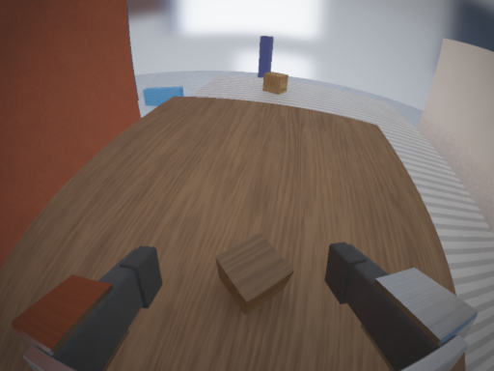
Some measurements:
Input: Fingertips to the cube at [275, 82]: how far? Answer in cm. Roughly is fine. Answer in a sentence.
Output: The cube at [275, 82] lies roughly 41 cm from the fingertips.
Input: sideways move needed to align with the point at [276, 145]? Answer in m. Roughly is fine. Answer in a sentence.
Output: To line the gripper up with the point at [276, 145], it needs to move 0.04 m to the right.
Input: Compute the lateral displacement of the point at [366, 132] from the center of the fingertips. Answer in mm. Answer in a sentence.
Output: Seen from the wrist camera, the point at [366, 132] is offset from the fingertips by 213 mm to the right.
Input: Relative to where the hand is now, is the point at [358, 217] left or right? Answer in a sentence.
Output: From the hand's current position, the point at [358, 217] is to the right.
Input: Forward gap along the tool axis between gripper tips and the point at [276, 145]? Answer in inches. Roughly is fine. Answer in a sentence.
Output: Counting only the direction the gripper points, the point at [276, 145] is ahead of the jaw tips by 6 in.
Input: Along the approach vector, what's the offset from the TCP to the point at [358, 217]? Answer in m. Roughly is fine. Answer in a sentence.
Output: To be level with the point at [358, 217], the gripper must still advance 0.07 m.
